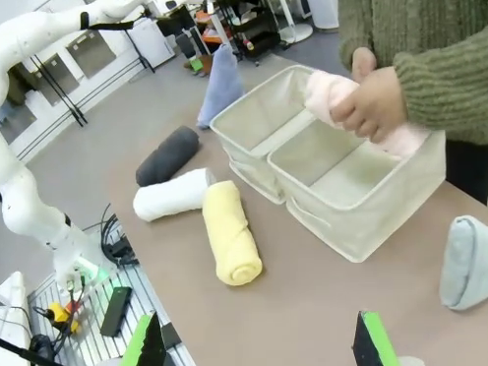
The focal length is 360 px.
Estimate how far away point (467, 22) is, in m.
0.471
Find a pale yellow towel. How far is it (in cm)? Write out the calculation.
Pixel: (238, 265)
Edges: (209, 240), (247, 228)
Apparent span = √((247 - 209)² + (240 - 228)²) = 40 px
Physical span ≈ 7.6 cm
Depth = focal length · physical span / apparent span = 360 · 7.6 / 40 = 68.4 cm
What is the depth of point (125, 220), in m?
0.930
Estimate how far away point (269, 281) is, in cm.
66.5
